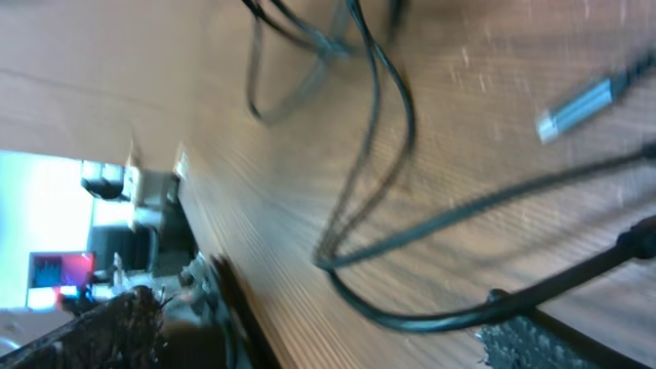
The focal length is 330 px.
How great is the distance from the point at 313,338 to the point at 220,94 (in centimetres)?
45.4

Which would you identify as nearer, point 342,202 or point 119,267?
point 342,202

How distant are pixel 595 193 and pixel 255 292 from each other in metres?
0.329

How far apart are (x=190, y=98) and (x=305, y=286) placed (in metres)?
0.634

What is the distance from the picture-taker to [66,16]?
24.31 inches

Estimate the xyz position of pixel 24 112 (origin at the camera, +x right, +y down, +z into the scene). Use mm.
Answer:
(-574, -135, 628)

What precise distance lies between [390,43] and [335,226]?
0.138m

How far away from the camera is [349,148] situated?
25.6 centimetres

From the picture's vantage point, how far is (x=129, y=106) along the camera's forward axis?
2.337 ft

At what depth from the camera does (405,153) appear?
0.677 ft

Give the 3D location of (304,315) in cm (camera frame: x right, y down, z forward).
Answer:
(-1.7, 11.3, 28.4)

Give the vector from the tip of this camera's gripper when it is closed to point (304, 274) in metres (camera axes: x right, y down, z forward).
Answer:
(-0.017, 0.045, 0.195)

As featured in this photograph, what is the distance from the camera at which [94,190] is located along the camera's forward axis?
3.684ft

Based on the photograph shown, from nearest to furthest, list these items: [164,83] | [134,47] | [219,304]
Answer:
[219,304] < [134,47] < [164,83]

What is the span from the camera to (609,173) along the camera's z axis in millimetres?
121

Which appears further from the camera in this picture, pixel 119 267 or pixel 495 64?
pixel 119 267

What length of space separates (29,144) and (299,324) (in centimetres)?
69.2

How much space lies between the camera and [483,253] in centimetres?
15.8

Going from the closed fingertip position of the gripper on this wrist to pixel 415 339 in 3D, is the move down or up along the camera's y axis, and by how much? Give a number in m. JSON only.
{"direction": "down", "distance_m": 0.053}

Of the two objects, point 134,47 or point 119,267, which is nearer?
point 134,47

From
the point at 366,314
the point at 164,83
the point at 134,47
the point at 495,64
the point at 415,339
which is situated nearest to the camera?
the point at 495,64

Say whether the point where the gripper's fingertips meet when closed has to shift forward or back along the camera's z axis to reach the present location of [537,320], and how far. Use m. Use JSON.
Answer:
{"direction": "back", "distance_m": 0.021}

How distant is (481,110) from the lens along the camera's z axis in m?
0.167

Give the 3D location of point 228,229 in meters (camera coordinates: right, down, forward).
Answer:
(-0.139, 0.066, 0.475)

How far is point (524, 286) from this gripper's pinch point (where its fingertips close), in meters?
0.098

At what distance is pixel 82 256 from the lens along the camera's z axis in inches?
86.81

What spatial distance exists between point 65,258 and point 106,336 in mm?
2703
